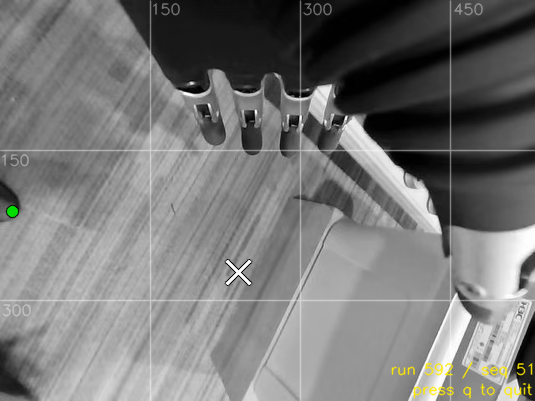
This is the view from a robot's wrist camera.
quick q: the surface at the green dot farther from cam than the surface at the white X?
No
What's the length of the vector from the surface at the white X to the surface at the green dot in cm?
46.4
